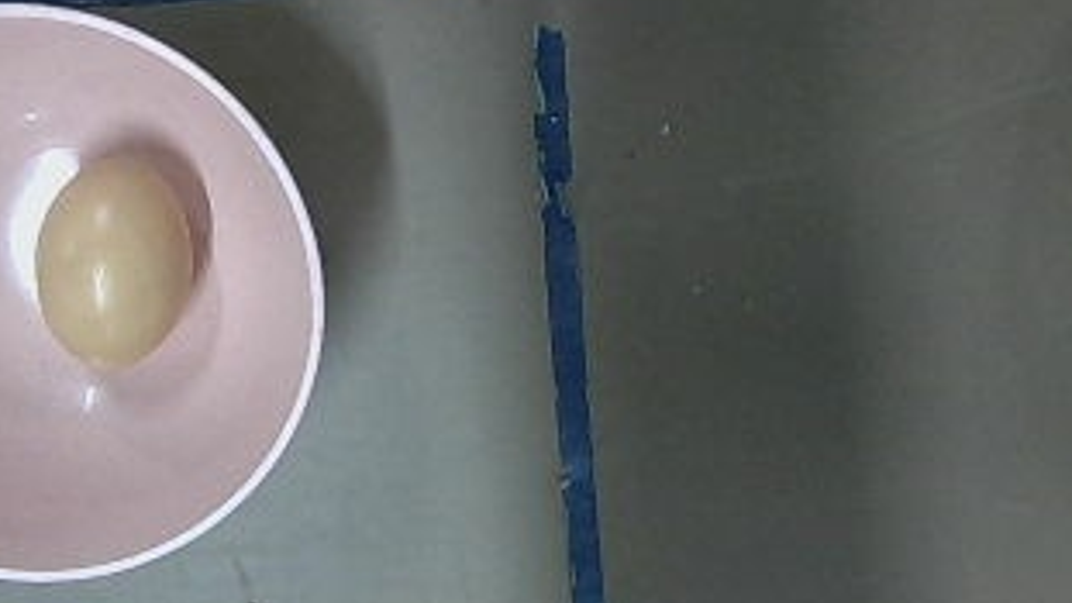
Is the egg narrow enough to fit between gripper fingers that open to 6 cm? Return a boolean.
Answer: True
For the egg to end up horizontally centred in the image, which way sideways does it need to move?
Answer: Right.
